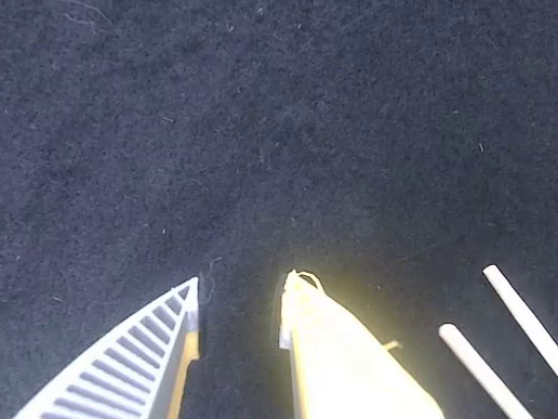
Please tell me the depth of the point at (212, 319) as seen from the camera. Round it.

15 centimetres

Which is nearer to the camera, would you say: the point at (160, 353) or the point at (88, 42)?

The point at (160, 353)

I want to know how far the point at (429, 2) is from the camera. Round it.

18 centimetres

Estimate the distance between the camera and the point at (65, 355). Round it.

15 centimetres

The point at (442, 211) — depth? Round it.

17 centimetres

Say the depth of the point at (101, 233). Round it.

15 centimetres

